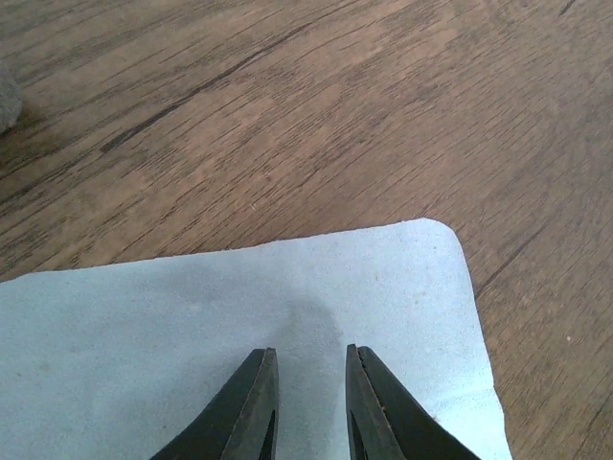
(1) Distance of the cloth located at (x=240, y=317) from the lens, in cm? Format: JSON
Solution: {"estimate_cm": 10.0}
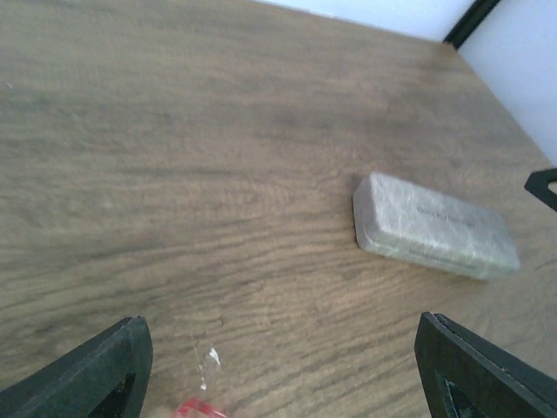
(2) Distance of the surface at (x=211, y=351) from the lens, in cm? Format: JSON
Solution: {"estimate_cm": 20.8}
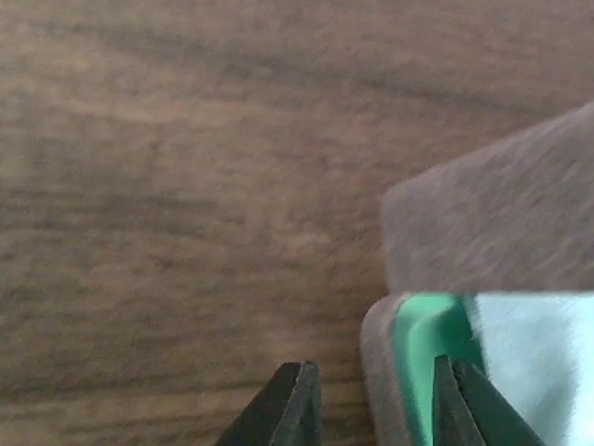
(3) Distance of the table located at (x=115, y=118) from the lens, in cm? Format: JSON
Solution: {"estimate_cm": 11.3}
